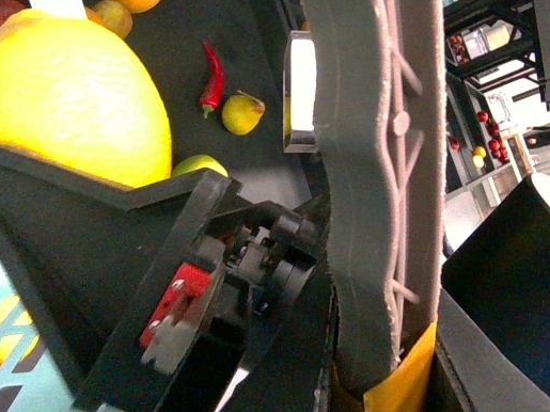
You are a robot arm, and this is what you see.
the small yellow-green fruit span across	0.066 metres.
the red chili or the lemon farther away	The red chili.
the small yellow-green fruit camera depth	0.735 metres.
